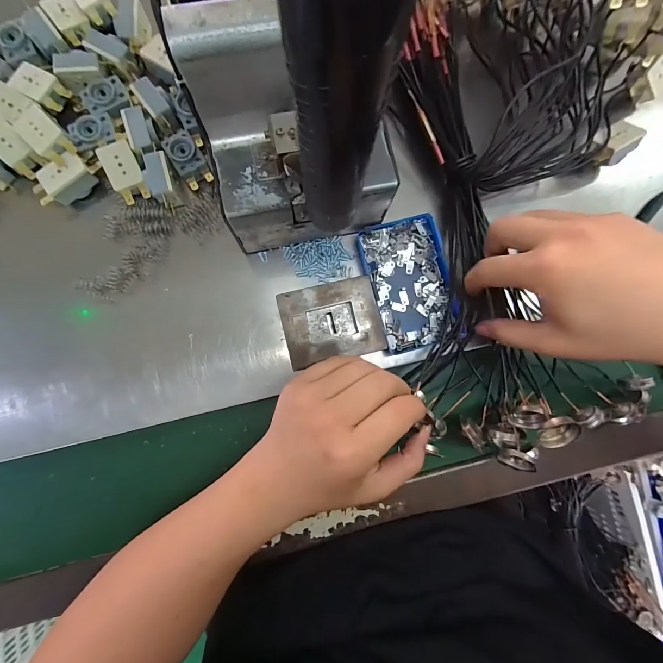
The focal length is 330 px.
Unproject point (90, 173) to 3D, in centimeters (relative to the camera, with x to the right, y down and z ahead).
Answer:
(-20.4, -13.4, 28.3)

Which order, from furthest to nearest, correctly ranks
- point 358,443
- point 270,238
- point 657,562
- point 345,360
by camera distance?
point 657,562 > point 270,238 > point 345,360 > point 358,443

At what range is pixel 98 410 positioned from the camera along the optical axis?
0.908 feet

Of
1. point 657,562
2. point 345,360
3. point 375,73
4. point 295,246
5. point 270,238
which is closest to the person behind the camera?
point 375,73

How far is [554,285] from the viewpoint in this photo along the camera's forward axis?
0.202 m

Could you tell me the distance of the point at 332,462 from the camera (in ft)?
0.637

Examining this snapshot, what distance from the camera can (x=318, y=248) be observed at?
30.2 centimetres

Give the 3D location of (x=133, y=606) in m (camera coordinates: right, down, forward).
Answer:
(-0.133, 0.185, 0.225)

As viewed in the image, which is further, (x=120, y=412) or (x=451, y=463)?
(x=451, y=463)

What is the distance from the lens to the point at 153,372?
0.287m

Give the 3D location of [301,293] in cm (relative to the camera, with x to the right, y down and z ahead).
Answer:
(-2.4, -3.1, 27.3)

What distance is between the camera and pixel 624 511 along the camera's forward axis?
2.672ft

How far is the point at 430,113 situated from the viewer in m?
0.292

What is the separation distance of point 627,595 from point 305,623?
932 mm

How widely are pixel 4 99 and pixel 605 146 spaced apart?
1.700 ft

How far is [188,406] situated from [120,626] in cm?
14.7

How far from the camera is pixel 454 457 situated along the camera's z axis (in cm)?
32.3

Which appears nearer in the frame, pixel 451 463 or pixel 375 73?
pixel 375 73

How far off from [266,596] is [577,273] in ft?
1.074

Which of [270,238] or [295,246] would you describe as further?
[295,246]

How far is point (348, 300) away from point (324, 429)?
4.54 inches

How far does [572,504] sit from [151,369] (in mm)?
827

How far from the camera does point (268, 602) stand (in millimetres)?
269
